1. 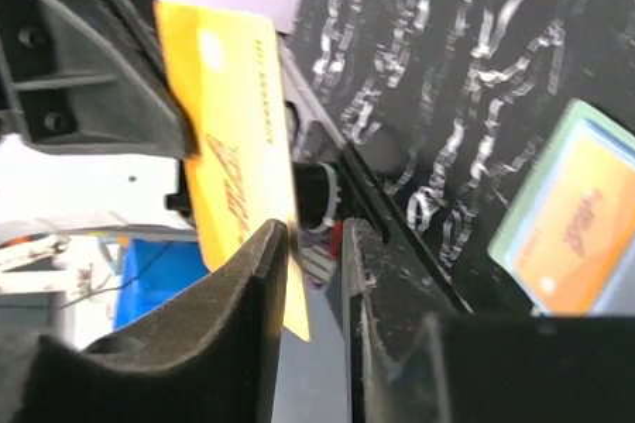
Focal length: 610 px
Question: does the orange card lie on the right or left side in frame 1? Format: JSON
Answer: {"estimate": "right"}

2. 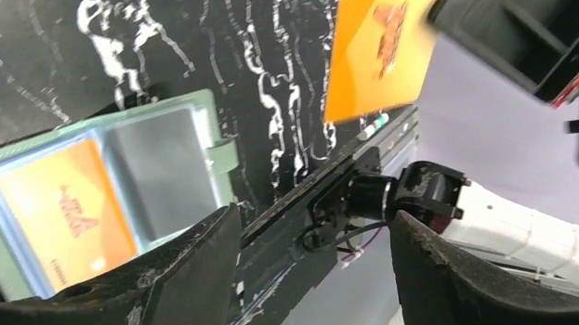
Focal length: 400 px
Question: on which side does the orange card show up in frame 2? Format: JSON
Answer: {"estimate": "left"}

